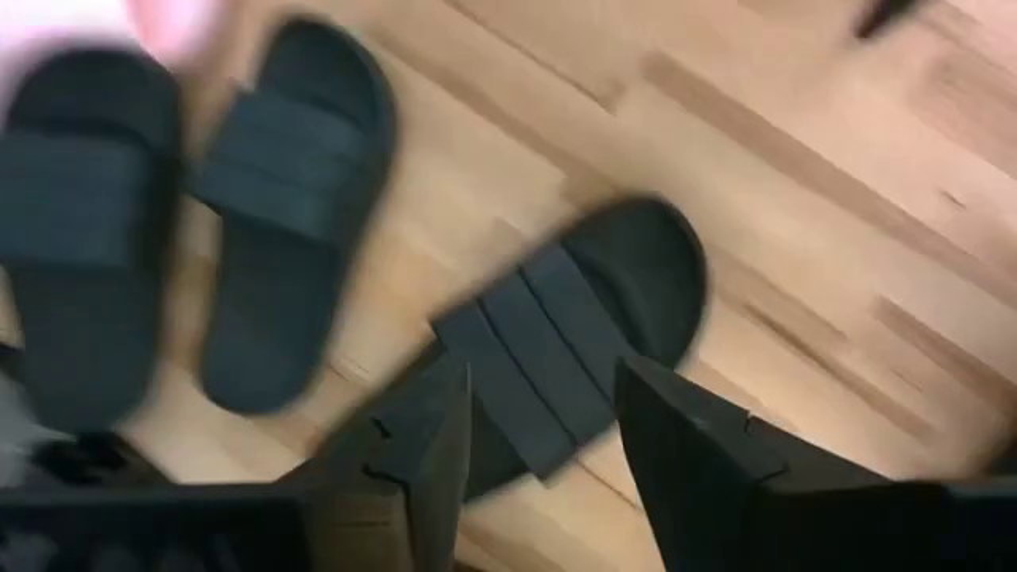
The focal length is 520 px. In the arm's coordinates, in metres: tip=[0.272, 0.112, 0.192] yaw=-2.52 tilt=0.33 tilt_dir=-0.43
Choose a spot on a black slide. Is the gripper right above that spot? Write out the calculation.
Black slide: at (566, 343)
Where the gripper would land: (579, 299)
Error right in the image ≈ -0.006 m
Error up in the image ≈ -0.023 m
Image right, in the arm's axes = (cos(yaw), sin(yaw)) = (cos(-2.52), sin(-2.52)) = (-0.813, -0.582)
Image up, in the arm's axes = (-sin(yaw), cos(yaw)) = (0.582, -0.813)
Move = error right × image right + error up × image up = -0.006 × (-0.813, -0.582) + (-0.023) × (0.582, -0.813) = (-0.009, 0.022) m
Target = tip + move = (0.272, 0.112) + (-0.009, 0.022) = (0.263, 0.134) m
Distance to move = √((-0.009)² + 0.022²) = 0.024 m
Lined up (within 0.02 m)? 0.024 ≥ 0.02, so no
